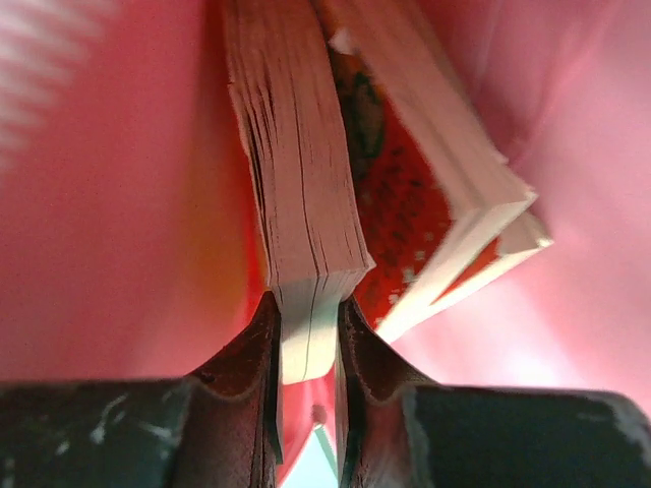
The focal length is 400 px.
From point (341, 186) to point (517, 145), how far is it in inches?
2.65

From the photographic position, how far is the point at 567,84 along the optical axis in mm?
114

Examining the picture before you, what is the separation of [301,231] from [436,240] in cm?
4.0

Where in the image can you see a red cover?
(427, 192)

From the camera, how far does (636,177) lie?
0.349ft

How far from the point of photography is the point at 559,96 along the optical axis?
11.8 cm

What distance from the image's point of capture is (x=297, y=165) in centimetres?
12.1

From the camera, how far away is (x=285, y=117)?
5.02 inches

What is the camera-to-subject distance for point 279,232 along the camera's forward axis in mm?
112

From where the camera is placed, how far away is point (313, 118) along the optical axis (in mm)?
129

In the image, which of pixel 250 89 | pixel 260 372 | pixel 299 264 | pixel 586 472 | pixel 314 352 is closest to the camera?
pixel 586 472

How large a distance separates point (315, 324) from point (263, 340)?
0.124 feet

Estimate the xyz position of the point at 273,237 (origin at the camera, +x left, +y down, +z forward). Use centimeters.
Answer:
(1.5, -0.3, 11.2)

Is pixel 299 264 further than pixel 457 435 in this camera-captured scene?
Yes

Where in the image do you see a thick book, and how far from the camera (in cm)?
(301, 202), 11.7 cm

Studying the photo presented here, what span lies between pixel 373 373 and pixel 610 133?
0.308ft

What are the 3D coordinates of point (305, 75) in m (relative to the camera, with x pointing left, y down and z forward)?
(0.007, -0.059, 0.136)

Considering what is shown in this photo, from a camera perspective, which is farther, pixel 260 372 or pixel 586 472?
pixel 260 372

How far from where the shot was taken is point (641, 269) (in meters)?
0.11
